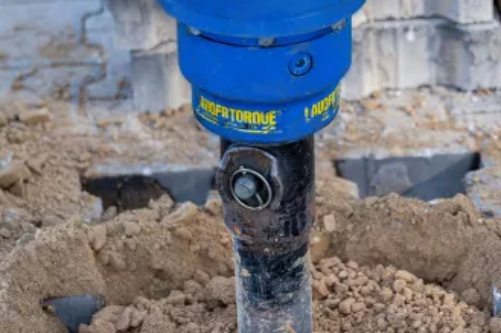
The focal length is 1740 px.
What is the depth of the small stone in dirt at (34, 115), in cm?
532.8
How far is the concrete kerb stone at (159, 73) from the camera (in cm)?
535.2
